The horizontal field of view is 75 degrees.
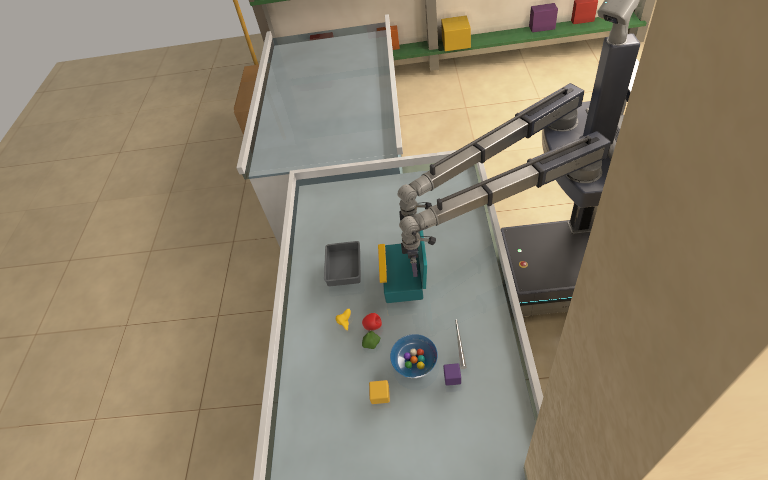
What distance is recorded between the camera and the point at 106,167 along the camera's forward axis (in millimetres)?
4272

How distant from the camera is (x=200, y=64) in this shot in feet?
17.090

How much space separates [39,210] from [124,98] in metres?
1.506

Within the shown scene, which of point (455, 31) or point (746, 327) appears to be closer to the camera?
point (746, 327)

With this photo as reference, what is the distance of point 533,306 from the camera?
2.760m

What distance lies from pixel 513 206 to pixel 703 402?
9.816ft

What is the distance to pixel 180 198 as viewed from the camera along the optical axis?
153.43 inches

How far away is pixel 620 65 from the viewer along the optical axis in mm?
1884

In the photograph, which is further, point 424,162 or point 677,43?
point 424,162

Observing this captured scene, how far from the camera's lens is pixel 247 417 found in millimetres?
2690

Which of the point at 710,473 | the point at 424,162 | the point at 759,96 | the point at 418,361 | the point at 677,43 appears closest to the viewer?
the point at 759,96

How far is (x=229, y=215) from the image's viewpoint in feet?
12.163

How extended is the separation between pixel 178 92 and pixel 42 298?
7.818 feet

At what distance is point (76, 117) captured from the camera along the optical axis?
4845 millimetres

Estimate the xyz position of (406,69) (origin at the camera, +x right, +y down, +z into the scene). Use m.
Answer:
(0.208, -1.577, 4.668)

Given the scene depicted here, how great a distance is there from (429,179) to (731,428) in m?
1.522

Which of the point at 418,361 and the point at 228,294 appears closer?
the point at 418,361

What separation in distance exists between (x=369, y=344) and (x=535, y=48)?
12.168 ft

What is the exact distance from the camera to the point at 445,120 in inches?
161.82

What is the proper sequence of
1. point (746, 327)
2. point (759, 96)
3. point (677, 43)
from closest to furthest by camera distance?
point (759, 96) < point (746, 327) < point (677, 43)

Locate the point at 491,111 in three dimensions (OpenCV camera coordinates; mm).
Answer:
(876, -1047, 4111)

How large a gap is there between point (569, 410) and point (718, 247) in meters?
0.668

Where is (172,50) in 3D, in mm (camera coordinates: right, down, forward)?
(-2298, -2059, 5485)
